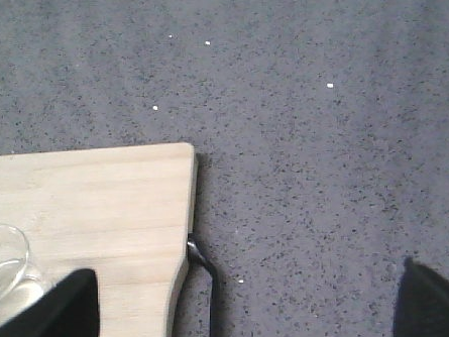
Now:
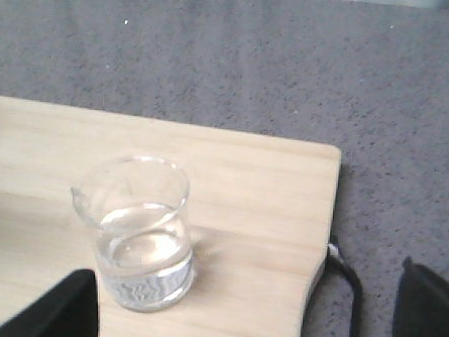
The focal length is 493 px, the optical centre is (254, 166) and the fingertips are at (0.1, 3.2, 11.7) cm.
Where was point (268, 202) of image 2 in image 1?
[131, 217]
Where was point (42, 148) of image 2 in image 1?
out of view
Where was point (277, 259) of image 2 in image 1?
[142, 272]
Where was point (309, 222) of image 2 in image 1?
[168, 228]
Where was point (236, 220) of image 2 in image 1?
[102, 243]
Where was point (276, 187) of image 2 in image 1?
[137, 199]
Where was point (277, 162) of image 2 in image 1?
[136, 173]
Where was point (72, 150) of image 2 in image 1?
out of view
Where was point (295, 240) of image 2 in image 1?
[156, 249]
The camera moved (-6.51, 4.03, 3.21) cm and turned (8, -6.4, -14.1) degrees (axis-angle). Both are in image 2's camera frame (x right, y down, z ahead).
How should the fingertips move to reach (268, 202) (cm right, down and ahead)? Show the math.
Same point in image 1: (131, 217)
Lens distortion: small
Corrected for the turn = (131, 217) rotated by (-8, 6.4, 14.1) degrees = (169, 260)
Disparity in x = 169 - 268 = -99 px
Pixels from centre = 169 - 254 = -85 px
Depth = (focal length * move right - pixels from centre * move ahead) / disparity = (493 * (-6.51) - (-85) * 3.21) / (-99) = (-3209.43 - (-272.85)) / (-99) = -2936.58 / (-99) = 29.7 cm
Right of the camera = (x - centre x) * depth / focal length = (268 - 254) * 29.7 / 493 = 0.8 cm
Down from the camera = (y - centre y) * depth / focal length = (202 - 166) * 29.7 / 493 = 2.2 cm
Offset = (right, down, depth) - fingertips = (0.8, 2.2, 29.7) - (0.1, 3.2, 11.7) = (0.7, -1.0, 18.0) cm
Would closing now pinch that exact spot? no
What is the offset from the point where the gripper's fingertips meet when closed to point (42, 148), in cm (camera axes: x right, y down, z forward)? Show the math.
Same point in image 1: out of view, so can't triangulate
Estimated depth: about 33.3 cm
Right of the camera = (x - centre x) * depth / focal length = (42 - 254) * 33.3 / 493 = -14.3 cm
Down from the camera = (y - centre y) * depth / focal length = (148 - 166) * 33.3 / 493 = -1.2 cm
Offset = (right, down, depth) - fingertips = (-14.3, -1.2, 33.3) - (0.1, 3.2, 11.7) = (-14.4, -4.4, 21.6) cm
Would closing now pinch that exact spot? no
